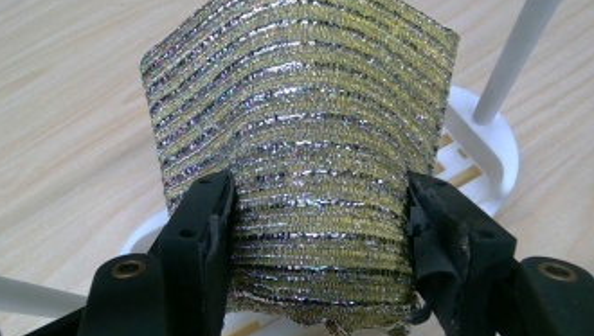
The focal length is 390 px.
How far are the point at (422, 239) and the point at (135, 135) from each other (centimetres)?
16.5 cm

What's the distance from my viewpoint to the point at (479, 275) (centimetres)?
7.3 cm

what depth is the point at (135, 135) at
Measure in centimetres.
20.4 cm

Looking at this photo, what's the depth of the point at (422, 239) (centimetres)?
8.7 cm

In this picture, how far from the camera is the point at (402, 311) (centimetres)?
8.6 cm

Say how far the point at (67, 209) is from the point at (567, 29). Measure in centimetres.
26.2 cm

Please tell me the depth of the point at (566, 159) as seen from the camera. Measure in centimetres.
16.9 cm

